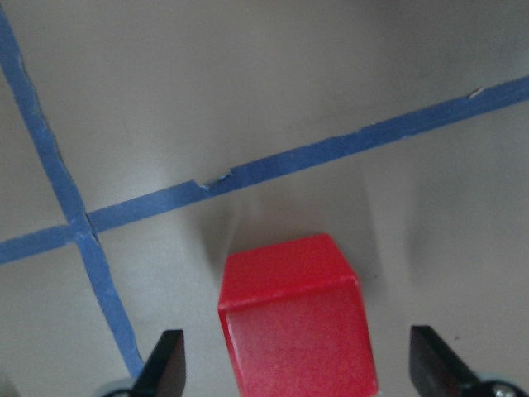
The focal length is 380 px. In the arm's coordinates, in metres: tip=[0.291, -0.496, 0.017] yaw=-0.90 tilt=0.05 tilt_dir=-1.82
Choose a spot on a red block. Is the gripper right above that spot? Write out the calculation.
Red block: at (293, 314)
Spot straight below the gripper: (294, 336)
Offset right in the picture ≈ -0.004 m
Offset up in the picture ≈ 0.024 m
Picture right, in the arm's axes = (cos(yaw), sin(yaw)) = (cos(-0.90), sin(-0.90)) = (0.622, -0.783)
Picture up, in the arm's axes = (-sin(yaw), cos(yaw)) = (0.783, 0.622)
Move = offset right · picture right + offset up · picture up = -0.004 · (0.622, -0.783) + 0.024 · (0.783, 0.622) = (0.016, 0.018) m
Goal = tip + move = (0.291, -0.496) + (0.016, 0.018) = (0.307, -0.478) m
Distance to move = √(0.016² + 0.018²) = 0.024 m
Lined up (within 0.02 m)? 0.024 ≥ 0.02, so no
